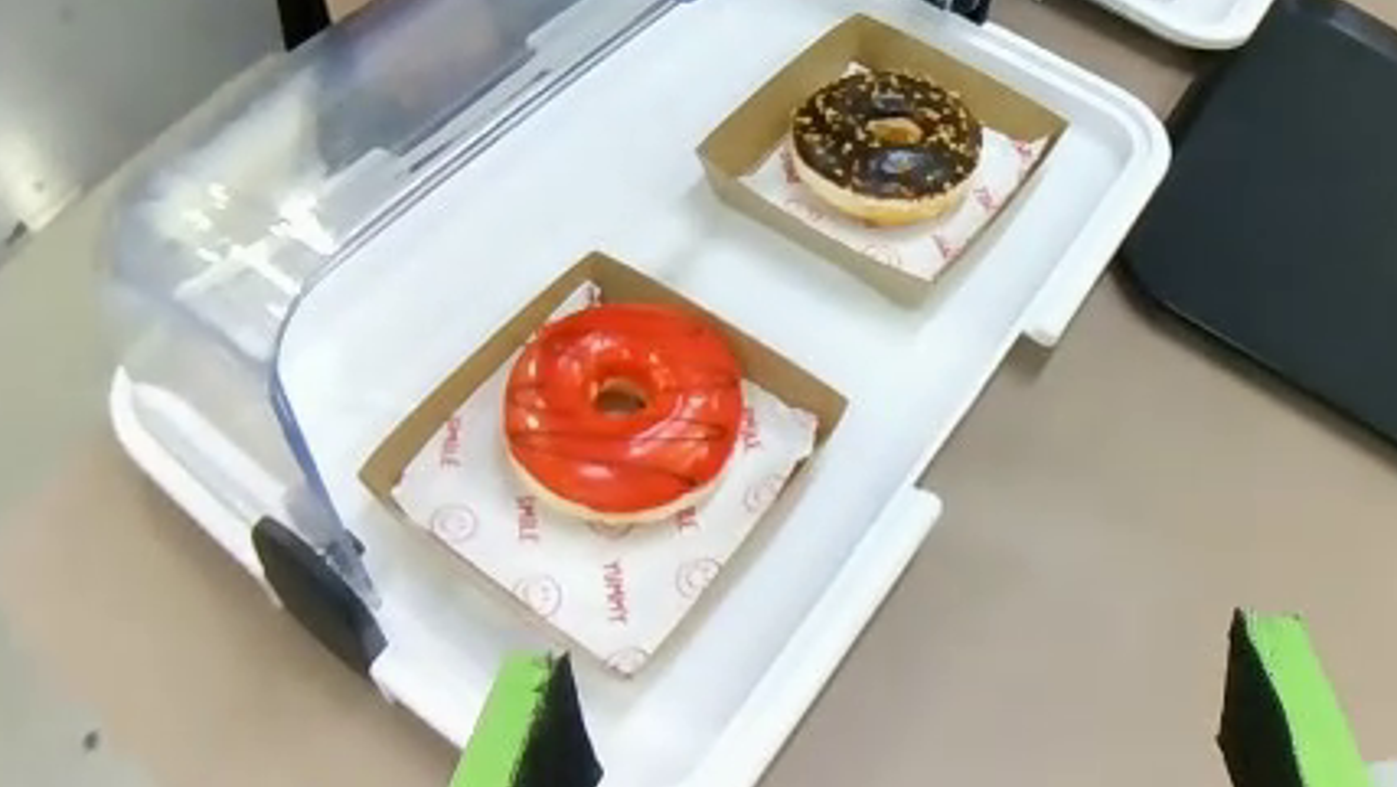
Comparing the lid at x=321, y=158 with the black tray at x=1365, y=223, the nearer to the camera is the lid.
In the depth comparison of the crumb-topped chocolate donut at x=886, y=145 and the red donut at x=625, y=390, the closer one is the red donut.
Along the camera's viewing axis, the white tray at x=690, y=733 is 40.6 cm out.
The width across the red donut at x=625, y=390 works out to 9.3 cm.
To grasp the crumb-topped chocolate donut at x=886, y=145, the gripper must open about 9.2 cm.
